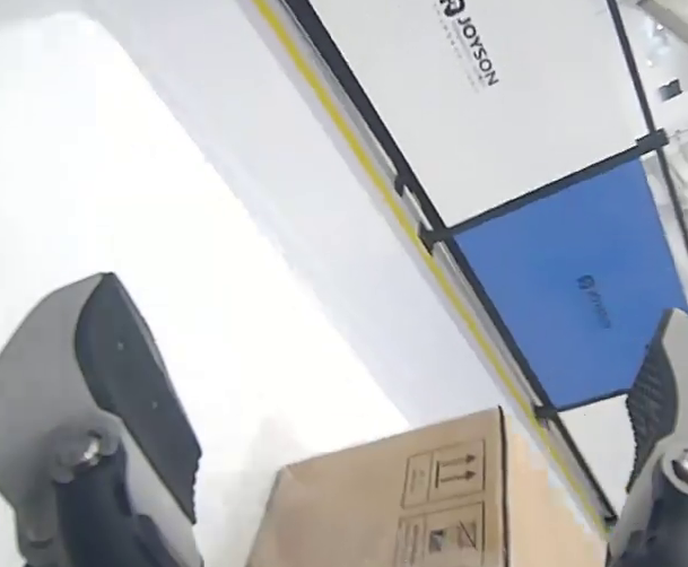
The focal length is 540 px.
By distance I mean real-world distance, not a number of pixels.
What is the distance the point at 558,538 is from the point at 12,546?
0.904 ft

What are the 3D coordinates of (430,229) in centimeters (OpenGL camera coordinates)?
(43.5, 26.7, -266.3)

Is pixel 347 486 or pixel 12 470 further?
pixel 347 486

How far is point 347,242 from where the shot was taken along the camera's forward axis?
2021 mm

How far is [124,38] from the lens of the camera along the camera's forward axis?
4.569 ft

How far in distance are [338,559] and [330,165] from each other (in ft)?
6.31

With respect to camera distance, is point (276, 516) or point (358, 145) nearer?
point (276, 516)

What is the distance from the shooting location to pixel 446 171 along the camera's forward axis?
244.8 cm

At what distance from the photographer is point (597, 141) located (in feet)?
7.27

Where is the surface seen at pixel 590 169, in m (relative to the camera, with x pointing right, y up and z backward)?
(1.089, 0.505, -2.300)

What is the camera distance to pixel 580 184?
7.703 feet

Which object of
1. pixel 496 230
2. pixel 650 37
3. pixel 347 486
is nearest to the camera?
pixel 347 486

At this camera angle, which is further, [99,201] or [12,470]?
[99,201]

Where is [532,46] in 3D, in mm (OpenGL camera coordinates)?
(735, 929, -2048)

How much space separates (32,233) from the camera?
0.941ft

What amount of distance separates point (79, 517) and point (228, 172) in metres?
1.57

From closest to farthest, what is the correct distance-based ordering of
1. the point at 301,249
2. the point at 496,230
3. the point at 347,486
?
the point at 347,486 < the point at 301,249 < the point at 496,230

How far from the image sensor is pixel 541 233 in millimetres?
2536

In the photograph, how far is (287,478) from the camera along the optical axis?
36.1cm

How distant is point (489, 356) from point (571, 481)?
1228 mm

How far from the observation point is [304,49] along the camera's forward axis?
90.35 inches

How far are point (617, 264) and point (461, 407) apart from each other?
3.497ft

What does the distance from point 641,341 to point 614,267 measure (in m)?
0.55
